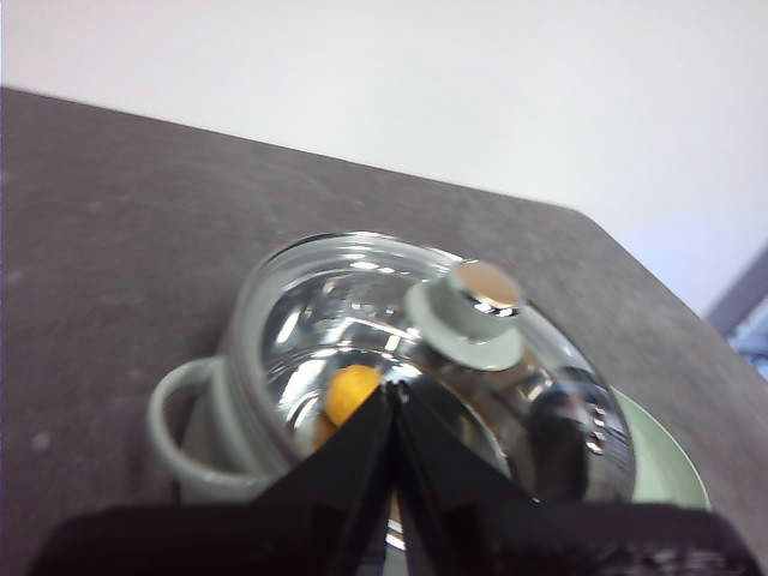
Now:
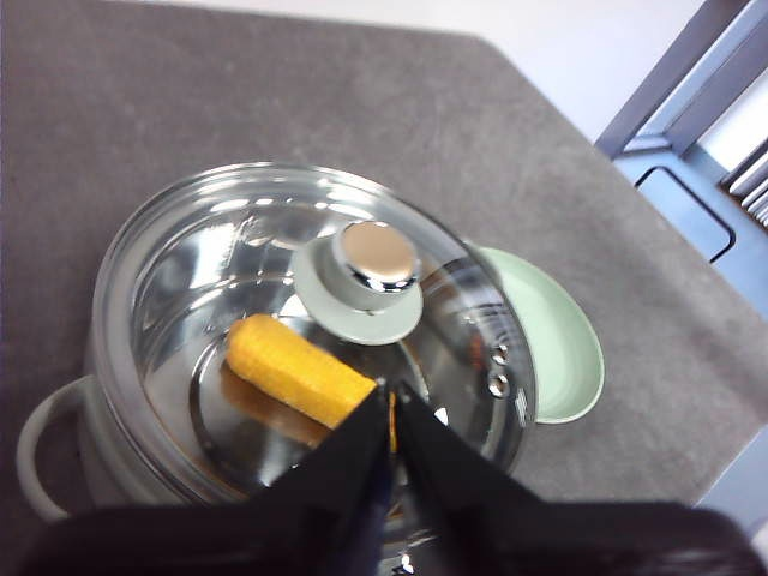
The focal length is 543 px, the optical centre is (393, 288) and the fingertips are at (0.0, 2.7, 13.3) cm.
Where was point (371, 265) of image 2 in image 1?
[482, 292]
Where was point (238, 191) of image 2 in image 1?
[363, 256]
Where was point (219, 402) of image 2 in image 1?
[307, 446]
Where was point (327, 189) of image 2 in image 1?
[437, 269]
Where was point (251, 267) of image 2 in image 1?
[360, 337]
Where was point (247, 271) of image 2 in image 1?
[357, 341]
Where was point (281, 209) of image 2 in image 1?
[395, 280]
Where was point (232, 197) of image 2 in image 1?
[358, 260]
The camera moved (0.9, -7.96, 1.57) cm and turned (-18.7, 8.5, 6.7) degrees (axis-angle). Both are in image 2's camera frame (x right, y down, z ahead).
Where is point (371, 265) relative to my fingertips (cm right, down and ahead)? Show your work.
Match in image 1: (482, 292)
Lens distortion: small
With the camera's turn undone = (482, 292) rotated by (18.7, -8.5, -6.7) degrees = (392, 104)
Shift in y = 104 - 265 = -161 px
Pixels from centre = 104 - 288 = -184 px
Depth = (focal length * move down - pixels from centre * move ahead) / shift = (543 * (-7.96) - (-184) * 1.57) / (-161) = (-4322.28 - (-288.88)) / (-161) = -4033.4 / (-161) = 25.1 cm
Right of the camera = (x - centre x) * depth / focal length = (371 - 393) * 25.1 / 543 = -1.0 cm
Down from the camera = (y - centre y) * depth / focal length = (265 - 288) * 25.1 / 543 = -1.1 cm
From the fingertips = (right, down, depth) - fingertips = (-1.0, -1.1, 25.1) - (0.0, 2.7, 13.3) = (-1.0, -3.8, 11.8) cm
Would closing now pinch that exact spot? no
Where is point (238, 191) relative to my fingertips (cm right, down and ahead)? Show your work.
Match in image 1: (363, 256)
Lens distortion: small
With the camera's turn undone = (363, 256) rotated by (18.7, -8.5, -6.7) degrees = (260, 74)
Shift in y = 74 - 191 = -117 px
Pixels from centre = 74 - 288 = -214 px
Depth = (focal length * move down - pixels from centre * move ahead) / shift = (543 * (-7.96) - (-214) * 1.57) / (-117) = (-4322.28 - (-335.98)) / (-117) = -3986.3 / (-117) = 34.1 cm
Right of the camera = (x - centre x) * depth / focal length = (238 - 393) * 34.1 / 543 = -9.7 cm
Down from the camera = (y - centre y) * depth / focal length = (191 - 288) * 34.1 / 543 = -6.1 cm
From the fingertips = (right, down, depth) - fingertips = (-9.7, -6.1, 34.1) - (0.0, 2.7, 13.3) = (-9.7, -8.8, 20.8) cm
Would closing now pinch that exact spot? no
